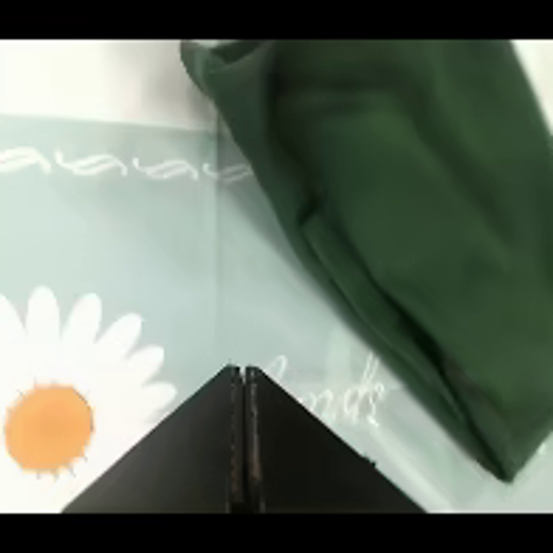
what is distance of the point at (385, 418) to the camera 15.3in
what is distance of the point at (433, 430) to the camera 16.1in
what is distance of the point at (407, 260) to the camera 14.9in
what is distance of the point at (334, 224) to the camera 14.3in
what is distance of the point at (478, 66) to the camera 15.7in
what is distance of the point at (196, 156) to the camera 12.7in
